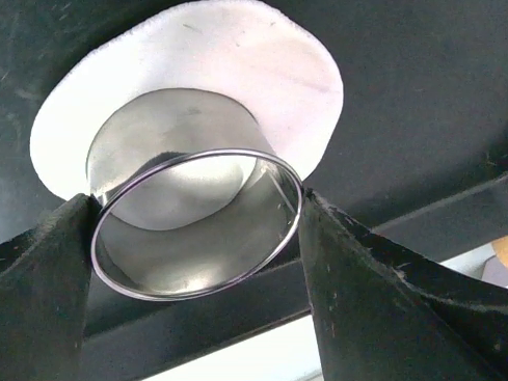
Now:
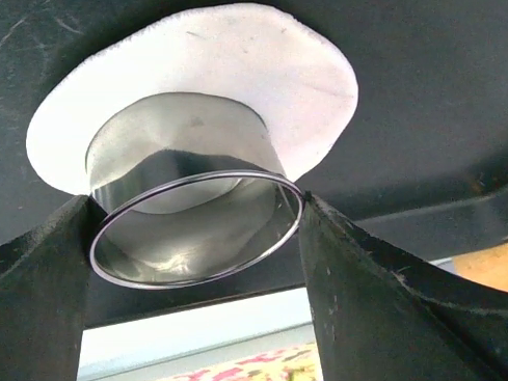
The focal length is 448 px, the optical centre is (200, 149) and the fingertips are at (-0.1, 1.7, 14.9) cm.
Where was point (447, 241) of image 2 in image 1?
[472, 229]
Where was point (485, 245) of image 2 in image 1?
out of view
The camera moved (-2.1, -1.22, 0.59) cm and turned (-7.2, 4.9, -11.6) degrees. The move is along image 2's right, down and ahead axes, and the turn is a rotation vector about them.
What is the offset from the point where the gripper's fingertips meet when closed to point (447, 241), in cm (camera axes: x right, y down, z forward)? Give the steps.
Same point in image 1: (472, 229)
Lens distortion: small
Corrected for the turn = (472, 229) rotated by (7.2, -4.9, 11.6) degrees = (403, 216)
Disparity in x = 403 − 447 = -44 px
Pixels from centre = 403 − 200 = 203 px
Depth = (focal length × move right − pixels from centre × move ahead) ÷ disparity = (448 × (-2.1) − 203 × 0.59) ÷ (-44) = (-940.8 − 119.77) ÷ (-44) = -1060.57 ÷ (-44) = 24.1 cm
Right of the camera = (x − centre x) × depth ÷ focal length = (447 − 200) × 24.1 ÷ 448 = 13.3 cm
Down from the camera = (y − centre y) × depth ÷ focal length = (241 − 149) × 24.1 ÷ 448 = 4.9 cm
From the fingertips = (right, down, depth) − fingertips = (13.3, 4.9, 24.1) − (-0.1, 1.7, 14.9) = (13.4, 3.2, 9.2) cm
Between the fingers? no
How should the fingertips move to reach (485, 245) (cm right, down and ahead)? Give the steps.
Same point in image 1: out of view, so can't triangulate
Depth ≈ 24.3 cm
Right of the camera ≈ 15.7 cm
Down from the camera ≈ 5.3 cm
From the fingertips = (right, down, depth) − fingertips = (15.7, 5.3, 24.3) − (-0.1, 1.7, 14.9) = (15.8, 3.6, 9.4) cm
Between the fingers? no
